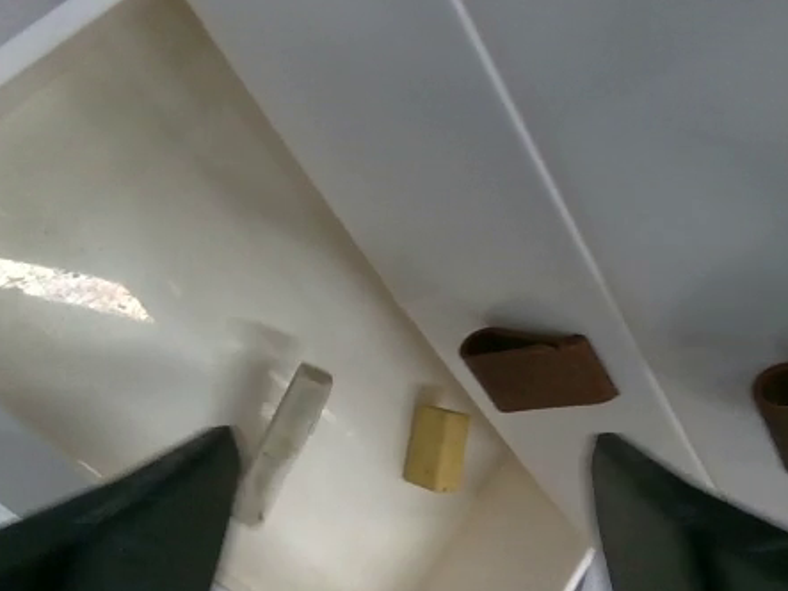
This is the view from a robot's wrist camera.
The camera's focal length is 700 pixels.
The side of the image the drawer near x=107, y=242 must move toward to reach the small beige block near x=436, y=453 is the right.
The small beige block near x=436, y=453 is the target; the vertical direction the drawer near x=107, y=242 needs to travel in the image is down.
